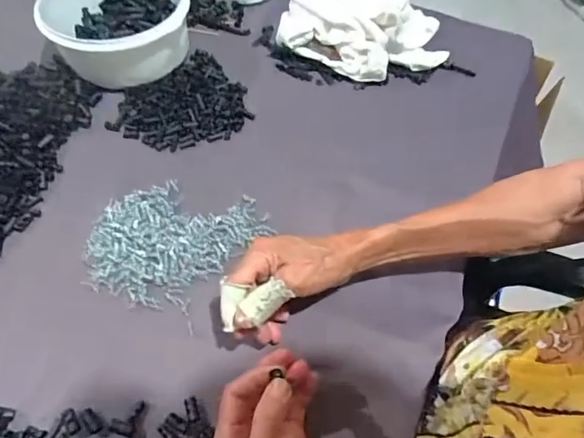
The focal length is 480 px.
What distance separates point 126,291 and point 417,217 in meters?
0.265

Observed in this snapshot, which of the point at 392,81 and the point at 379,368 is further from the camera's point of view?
the point at 392,81

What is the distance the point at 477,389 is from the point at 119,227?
1.126 ft

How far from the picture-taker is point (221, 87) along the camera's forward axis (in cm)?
56.9

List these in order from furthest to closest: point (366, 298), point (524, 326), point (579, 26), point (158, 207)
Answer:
point (579, 26), point (158, 207), point (366, 298), point (524, 326)

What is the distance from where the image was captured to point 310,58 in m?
0.608

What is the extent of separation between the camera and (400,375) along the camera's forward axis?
0.406m

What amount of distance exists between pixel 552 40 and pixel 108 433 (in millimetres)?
1703

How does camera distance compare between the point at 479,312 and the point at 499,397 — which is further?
the point at 479,312

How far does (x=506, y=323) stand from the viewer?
396 millimetres

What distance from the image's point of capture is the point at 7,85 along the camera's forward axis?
1.759 ft

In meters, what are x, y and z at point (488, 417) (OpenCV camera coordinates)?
(0.127, 0.127, 0.304)

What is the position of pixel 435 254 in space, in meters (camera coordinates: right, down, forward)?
(0.126, 0.031, 0.412)

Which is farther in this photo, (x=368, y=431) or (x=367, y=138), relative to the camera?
(x=367, y=138)

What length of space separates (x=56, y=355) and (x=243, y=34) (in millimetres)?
447

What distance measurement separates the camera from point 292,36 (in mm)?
595

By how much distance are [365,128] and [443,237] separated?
26.7cm

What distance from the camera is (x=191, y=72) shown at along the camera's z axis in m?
0.589

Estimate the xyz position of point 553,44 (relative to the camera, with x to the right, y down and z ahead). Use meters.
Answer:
(0.874, -0.584, 1.524)

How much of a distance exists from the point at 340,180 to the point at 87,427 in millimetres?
410

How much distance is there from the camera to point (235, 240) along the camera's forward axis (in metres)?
0.470

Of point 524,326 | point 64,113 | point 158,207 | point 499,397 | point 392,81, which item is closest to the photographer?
point 499,397

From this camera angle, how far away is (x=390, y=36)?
584mm
